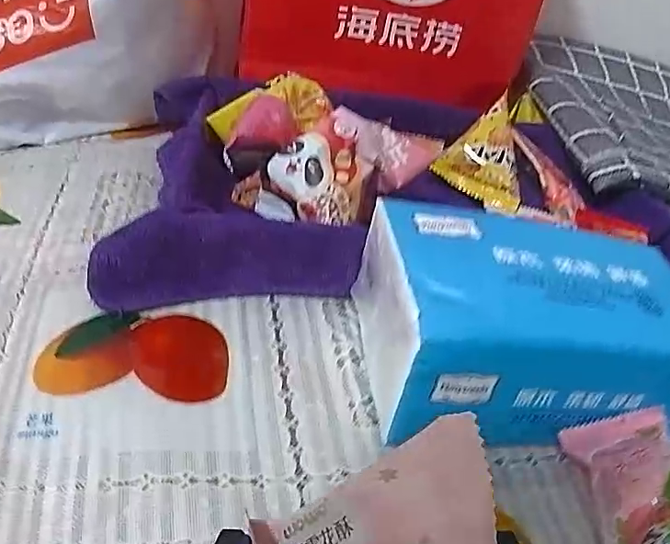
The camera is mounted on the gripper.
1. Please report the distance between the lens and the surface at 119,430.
190 mm
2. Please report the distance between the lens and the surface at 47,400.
195 mm
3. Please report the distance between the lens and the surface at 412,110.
426 mm
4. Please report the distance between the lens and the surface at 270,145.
297 mm
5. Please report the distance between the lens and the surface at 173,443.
189 mm
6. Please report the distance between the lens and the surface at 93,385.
204 mm
